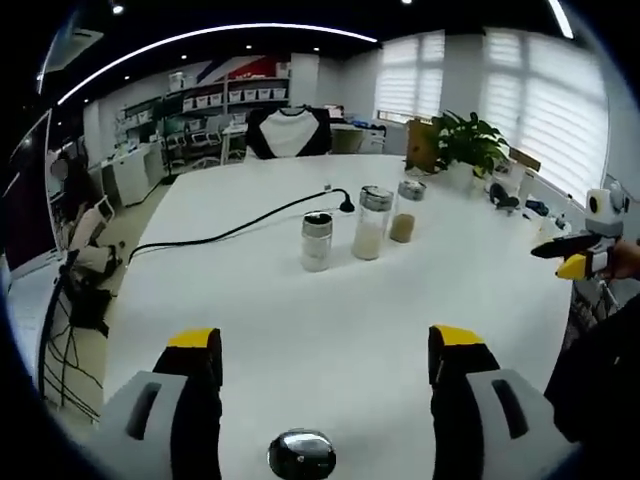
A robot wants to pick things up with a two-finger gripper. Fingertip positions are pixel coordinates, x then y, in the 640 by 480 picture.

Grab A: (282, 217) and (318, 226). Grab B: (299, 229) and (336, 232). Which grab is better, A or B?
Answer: B

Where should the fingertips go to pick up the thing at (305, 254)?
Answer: [[295, 235], [338, 237]]

